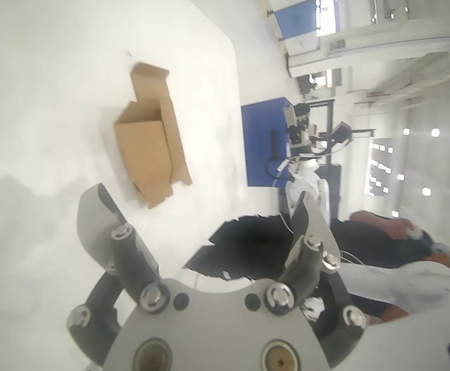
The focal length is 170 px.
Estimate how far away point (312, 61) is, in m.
4.76
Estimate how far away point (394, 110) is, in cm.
504.5
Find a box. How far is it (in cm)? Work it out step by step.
Pixel: (149, 141)
Edges: (134, 66), (162, 201)
Size in pixels = sqrt((162 - 134)**2 + (201 - 66)**2) = 138 px
Real size ~ 22.8 cm
Distance = focal length * real size / size in pixels = 170 * 22.8 / 138 = 28.1 cm
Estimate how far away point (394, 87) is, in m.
4.94
